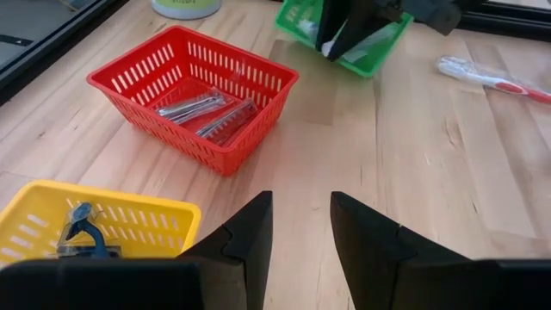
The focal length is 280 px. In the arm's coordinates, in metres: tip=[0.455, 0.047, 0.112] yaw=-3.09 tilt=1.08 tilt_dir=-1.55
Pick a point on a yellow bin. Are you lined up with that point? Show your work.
Yellow bin: at (146, 224)
Going straight down, the gripper lands at: (284, 293)
Gap right in the image ≈ -0.094 m
Gap up in the image ≈ 0.031 m
Image right, in the arm's axes = (cos(yaw), sin(yaw)) = (cos(-3.09), sin(-3.09)) = (-0.999, -0.052)
Image up, in the arm's axes = (-sin(yaw), cos(yaw)) = (0.052, -0.999)
Move = gap right * image right + gap up * image up = -0.094 * (-0.999, -0.052) + 0.031 * (0.052, -0.999) = (0.096, -0.026) m
New position = tip + move = (0.455, 0.047) + (0.096, -0.026) = (0.551, 0.021) m
Length of the move = sqrt(0.096^2 + (-0.026)^2) = 0.099 m
Lined up (within 0.02 m)? 0.099 >= 0.02, so no
